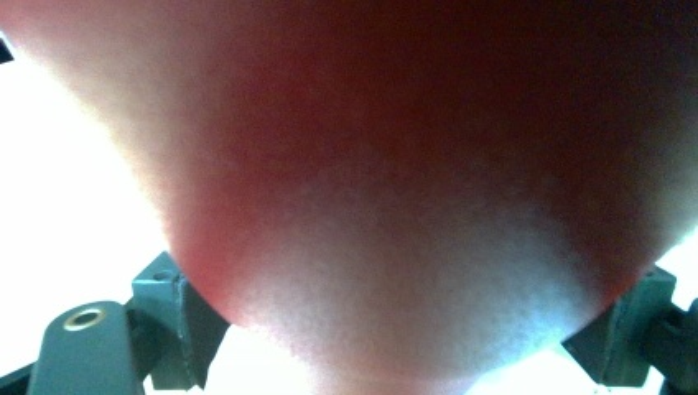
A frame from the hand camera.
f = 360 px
What distance separates point (629, 349) from the camera (centimetres)? Format: JSON
Answer: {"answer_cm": 6.9}
What distance is point (616, 348) from the camera at (centimetres)? Format: JSON
Answer: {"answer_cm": 6.8}
What's the as-the-crow-flies distance from point (616, 348) to point (629, 349) (centimetres)? Format: JSON
Answer: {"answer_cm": 0.3}
